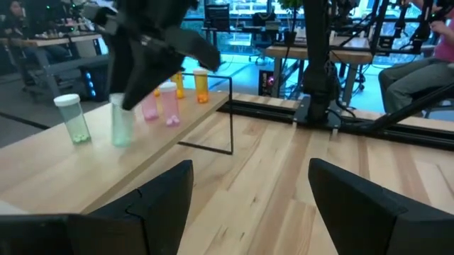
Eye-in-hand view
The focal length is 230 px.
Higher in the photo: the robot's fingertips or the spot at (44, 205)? the robot's fingertips
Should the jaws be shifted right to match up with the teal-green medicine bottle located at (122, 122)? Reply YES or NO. NO
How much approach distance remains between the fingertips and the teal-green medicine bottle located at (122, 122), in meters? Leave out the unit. 0.158
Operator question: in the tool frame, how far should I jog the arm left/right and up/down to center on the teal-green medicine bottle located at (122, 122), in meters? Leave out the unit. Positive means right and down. (-0.136, 0.028)
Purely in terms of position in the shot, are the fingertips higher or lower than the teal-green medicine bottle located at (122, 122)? lower
